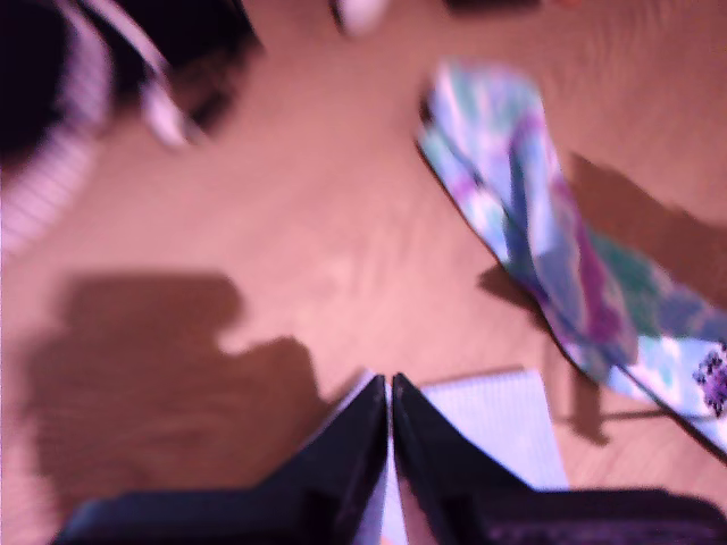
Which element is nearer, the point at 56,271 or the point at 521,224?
the point at 56,271

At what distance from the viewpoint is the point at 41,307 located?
0.28 metres

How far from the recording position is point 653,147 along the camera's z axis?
1.404ft

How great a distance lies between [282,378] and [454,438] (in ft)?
0.68

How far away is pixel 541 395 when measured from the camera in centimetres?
31.6

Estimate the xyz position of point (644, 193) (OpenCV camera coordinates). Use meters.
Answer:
(0.214, -0.067, 0.404)

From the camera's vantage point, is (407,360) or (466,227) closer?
(407,360)

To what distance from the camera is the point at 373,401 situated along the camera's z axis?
112mm

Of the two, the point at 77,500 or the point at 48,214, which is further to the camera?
the point at 48,214

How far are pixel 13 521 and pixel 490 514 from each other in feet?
0.89

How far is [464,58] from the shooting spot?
0.42m

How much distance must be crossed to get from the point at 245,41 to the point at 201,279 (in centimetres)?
18.9

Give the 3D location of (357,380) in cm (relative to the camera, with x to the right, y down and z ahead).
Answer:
(-0.8, 5.9, 29.6)

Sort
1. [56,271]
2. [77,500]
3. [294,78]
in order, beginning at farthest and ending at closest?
[294,78] → [56,271] → [77,500]

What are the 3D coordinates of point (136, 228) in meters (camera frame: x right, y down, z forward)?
(-0.139, -0.030, 0.306)

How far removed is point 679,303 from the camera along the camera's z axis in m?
0.34

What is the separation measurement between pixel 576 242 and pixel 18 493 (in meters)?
0.33

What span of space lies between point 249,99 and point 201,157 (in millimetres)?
59

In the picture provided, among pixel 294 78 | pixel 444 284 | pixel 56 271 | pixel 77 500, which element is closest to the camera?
pixel 77 500

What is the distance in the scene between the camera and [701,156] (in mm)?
435

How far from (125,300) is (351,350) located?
0.13 meters

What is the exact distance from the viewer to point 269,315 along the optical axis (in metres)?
0.30

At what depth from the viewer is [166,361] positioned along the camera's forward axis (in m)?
0.28
